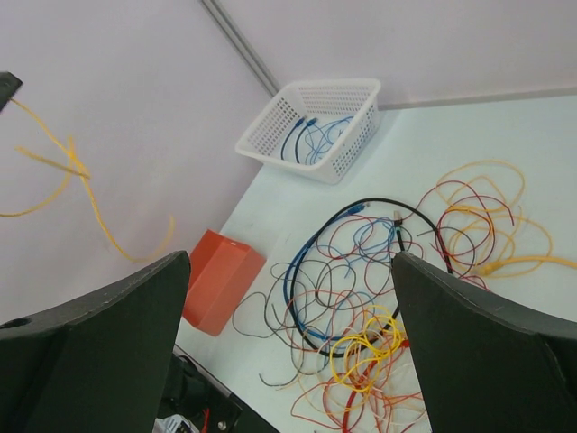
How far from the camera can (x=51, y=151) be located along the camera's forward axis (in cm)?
69.5

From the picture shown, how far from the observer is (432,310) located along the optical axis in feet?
0.353

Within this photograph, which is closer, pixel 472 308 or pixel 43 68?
pixel 472 308

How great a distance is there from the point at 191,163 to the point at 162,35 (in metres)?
0.301

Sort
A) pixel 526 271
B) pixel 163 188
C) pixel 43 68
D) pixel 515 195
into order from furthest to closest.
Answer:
pixel 163 188 > pixel 43 68 > pixel 515 195 > pixel 526 271

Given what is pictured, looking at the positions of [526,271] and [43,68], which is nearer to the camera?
[526,271]

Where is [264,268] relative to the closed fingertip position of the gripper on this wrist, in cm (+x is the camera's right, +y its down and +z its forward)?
(-5.9, 9.0, 61.5)

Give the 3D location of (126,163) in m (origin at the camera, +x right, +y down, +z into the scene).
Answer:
(-0.377, -0.125, 0.797)

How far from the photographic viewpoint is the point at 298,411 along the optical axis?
0.541 meters

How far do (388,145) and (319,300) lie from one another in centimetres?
36.9

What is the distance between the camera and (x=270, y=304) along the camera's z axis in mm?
698

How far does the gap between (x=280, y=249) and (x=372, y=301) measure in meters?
0.259

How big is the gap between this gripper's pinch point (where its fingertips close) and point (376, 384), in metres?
0.429

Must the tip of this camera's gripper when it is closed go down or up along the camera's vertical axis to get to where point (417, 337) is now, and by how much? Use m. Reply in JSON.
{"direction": "down", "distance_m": 0.024}

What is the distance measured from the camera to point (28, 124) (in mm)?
662

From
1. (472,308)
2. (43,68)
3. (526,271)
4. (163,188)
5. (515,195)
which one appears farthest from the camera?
(163,188)

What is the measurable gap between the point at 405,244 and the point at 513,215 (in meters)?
0.167

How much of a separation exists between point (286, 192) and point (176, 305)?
0.745 meters

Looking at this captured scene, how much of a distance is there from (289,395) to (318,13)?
29.27 inches

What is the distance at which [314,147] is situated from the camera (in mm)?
904

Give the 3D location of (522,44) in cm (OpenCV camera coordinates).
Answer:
(39.1, -29.6, 59.2)

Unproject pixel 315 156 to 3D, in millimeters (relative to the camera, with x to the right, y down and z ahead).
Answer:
(58, -155, 876)

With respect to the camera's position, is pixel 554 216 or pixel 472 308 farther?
pixel 554 216

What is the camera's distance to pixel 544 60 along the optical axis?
0.596 m

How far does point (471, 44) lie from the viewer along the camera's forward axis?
2.084 ft

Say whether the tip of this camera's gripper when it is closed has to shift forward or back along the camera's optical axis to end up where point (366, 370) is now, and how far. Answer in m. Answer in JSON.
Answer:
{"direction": "forward", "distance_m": 0.367}

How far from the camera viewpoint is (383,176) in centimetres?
72.2
